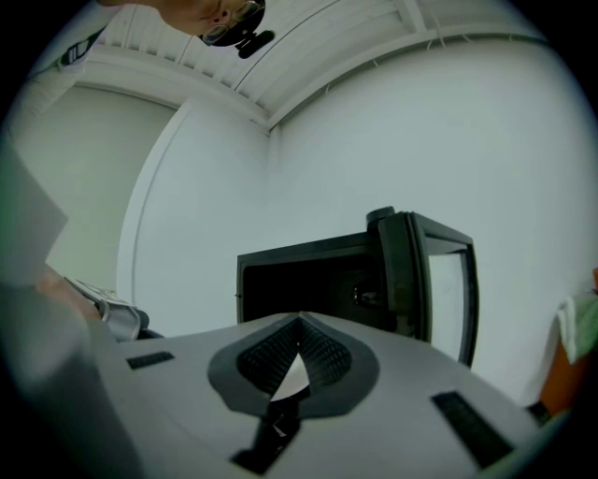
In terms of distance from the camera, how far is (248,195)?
44.26 inches

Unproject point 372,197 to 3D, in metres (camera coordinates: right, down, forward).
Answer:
(0.385, -0.230, 0.697)

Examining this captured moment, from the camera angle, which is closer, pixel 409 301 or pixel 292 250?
pixel 409 301

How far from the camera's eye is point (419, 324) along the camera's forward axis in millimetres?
95

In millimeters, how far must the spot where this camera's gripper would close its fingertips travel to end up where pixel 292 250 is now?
164

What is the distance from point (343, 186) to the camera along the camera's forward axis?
2.677 ft

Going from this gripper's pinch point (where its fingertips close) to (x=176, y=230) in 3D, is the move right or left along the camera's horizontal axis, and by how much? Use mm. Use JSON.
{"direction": "left", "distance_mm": 742}

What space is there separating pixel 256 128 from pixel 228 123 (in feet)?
1.188

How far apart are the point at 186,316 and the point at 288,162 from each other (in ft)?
4.604

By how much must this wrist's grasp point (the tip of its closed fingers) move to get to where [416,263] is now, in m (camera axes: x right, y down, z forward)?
(0.114, -0.032, 0.003)

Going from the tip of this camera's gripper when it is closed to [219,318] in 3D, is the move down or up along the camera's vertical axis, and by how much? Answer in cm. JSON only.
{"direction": "down", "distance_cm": 44.8}

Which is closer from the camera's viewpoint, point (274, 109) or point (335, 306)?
point (335, 306)

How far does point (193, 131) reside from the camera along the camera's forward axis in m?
0.805

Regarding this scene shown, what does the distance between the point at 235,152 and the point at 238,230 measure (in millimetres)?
735

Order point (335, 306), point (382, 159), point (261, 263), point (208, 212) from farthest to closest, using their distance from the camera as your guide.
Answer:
1. point (208, 212)
2. point (382, 159)
3. point (335, 306)
4. point (261, 263)

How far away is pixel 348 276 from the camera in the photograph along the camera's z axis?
474 mm

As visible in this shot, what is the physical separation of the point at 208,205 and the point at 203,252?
0.326m

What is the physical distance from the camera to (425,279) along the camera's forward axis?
0.103m

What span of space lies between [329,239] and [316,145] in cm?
111.0

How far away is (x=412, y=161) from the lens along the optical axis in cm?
57.3

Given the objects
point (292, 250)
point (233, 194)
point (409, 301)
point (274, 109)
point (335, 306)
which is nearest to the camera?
point (409, 301)

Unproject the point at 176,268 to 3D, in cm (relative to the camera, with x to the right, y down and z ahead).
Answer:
(-71.9, 16.4, 64.9)

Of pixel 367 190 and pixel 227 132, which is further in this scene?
pixel 227 132

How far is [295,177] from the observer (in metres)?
1.089

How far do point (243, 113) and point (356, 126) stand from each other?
1.258 metres

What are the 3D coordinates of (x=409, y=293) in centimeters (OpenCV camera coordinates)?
(10.2, 5.0, 10.9)

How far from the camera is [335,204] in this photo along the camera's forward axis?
0.828 m
